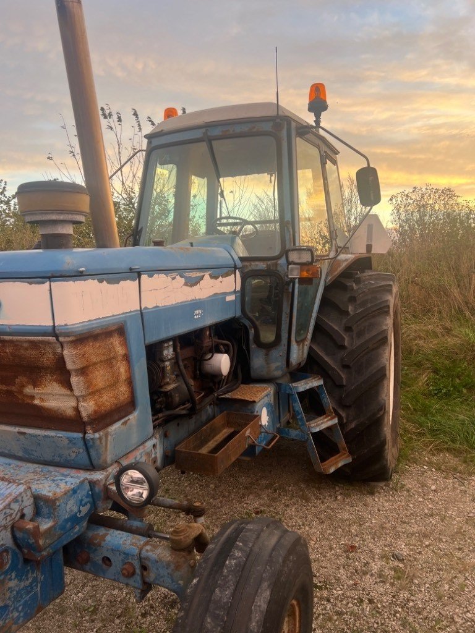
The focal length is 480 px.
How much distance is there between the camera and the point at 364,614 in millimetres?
2039

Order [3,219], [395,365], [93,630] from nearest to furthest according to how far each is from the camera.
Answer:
1. [93,630]
2. [395,365]
3. [3,219]

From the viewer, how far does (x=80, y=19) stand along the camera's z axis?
280 centimetres

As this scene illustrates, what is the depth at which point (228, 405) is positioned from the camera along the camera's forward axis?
2428 mm

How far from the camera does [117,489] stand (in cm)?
148

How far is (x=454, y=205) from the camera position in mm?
7168

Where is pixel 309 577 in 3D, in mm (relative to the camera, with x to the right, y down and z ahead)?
(241, 871, 1610)

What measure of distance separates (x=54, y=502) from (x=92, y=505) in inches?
6.2

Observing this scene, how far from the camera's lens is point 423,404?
400cm

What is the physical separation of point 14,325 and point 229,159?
1.71 metres

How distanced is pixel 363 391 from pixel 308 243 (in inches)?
35.9

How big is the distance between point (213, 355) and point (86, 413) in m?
0.85

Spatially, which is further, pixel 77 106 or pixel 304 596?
pixel 77 106

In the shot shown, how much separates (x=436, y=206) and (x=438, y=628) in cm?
646

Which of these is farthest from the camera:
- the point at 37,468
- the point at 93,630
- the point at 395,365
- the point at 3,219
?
the point at 3,219

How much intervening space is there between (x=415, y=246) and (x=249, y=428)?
5291 millimetres

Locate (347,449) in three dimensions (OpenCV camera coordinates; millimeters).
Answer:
(638, 770, 2785)

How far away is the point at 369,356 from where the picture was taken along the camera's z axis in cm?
272

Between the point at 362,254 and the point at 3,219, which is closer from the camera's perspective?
the point at 362,254

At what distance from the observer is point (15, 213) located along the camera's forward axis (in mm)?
7453

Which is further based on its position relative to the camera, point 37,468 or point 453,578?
point 453,578

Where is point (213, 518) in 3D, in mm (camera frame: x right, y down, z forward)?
(-137, 1138, 2709)

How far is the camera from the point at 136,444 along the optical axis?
173 centimetres
